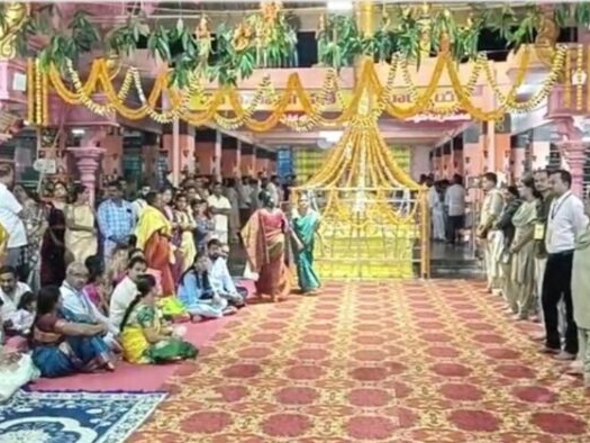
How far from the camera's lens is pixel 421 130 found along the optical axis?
1784 centimetres

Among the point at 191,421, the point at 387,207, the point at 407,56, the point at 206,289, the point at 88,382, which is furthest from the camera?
the point at 387,207

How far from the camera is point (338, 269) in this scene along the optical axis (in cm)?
1022

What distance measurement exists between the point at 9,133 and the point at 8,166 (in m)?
0.80

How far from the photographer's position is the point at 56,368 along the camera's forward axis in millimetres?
4981

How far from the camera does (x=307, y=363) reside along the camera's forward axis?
539 cm

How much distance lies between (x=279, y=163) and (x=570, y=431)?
2251cm

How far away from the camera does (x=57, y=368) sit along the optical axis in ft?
16.4

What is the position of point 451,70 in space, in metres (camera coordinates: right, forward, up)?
(1.28, 6.62, 1.24)

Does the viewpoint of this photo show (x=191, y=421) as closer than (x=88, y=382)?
Yes

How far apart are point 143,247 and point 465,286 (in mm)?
3916

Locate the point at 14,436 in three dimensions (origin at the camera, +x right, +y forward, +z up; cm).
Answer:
(-132, 381, -101)

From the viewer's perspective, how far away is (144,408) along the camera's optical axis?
430 centimetres

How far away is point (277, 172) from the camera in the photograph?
2570 centimetres

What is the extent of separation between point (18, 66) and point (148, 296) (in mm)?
2416

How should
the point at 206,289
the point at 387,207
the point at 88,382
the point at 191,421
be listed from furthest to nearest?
the point at 387,207
the point at 206,289
the point at 88,382
the point at 191,421

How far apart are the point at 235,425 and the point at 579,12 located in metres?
2.81

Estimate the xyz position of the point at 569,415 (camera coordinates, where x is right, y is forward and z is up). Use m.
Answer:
(1.43, 4.19, -1.01)

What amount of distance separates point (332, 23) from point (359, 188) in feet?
14.5

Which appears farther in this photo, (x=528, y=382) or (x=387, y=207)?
(x=387, y=207)

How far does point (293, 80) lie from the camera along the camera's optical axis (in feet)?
24.6

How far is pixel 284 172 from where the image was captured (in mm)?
25678

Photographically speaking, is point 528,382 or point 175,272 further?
point 175,272
